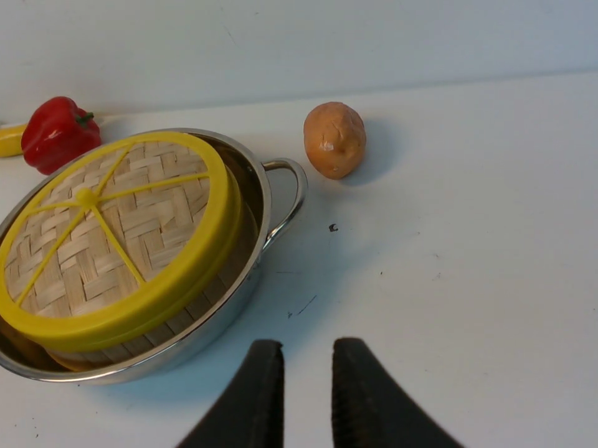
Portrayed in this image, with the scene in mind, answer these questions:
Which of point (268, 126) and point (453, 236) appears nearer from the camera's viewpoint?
point (453, 236)

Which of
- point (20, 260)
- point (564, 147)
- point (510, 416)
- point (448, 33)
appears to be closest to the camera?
point (510, 416)

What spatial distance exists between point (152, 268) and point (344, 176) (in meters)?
0.233

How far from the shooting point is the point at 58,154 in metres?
0.667

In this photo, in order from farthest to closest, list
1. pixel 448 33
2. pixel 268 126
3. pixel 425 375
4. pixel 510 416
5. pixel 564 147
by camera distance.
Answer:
pixel 268 126 > pixel 448 33 > pixel 564 147 > pixel 425 375 > pixel 510 416

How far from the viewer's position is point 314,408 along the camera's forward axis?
0.425 metres

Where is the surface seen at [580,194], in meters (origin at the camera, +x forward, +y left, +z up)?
(0.494, -0.241, 0.025)

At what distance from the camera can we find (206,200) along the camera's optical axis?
0.455 metres

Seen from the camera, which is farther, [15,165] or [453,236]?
[15,165]

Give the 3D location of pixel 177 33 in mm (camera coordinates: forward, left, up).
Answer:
(651, 139, 218)

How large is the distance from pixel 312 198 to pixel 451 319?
19.1 cm

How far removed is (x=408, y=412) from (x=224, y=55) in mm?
631

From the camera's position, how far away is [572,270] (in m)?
0.449

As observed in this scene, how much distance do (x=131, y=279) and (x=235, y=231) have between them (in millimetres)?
89

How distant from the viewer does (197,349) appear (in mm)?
455

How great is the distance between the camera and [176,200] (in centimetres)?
46.1

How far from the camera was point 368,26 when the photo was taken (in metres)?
0.604

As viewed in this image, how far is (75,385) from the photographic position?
48.9 cm

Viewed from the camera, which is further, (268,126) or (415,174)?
(268,126)

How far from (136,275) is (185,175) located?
0.104m

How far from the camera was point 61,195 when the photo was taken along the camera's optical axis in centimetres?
50.9

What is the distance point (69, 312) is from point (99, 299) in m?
0.025

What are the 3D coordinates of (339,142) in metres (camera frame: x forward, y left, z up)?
(0.537, -0.038, 0.077)
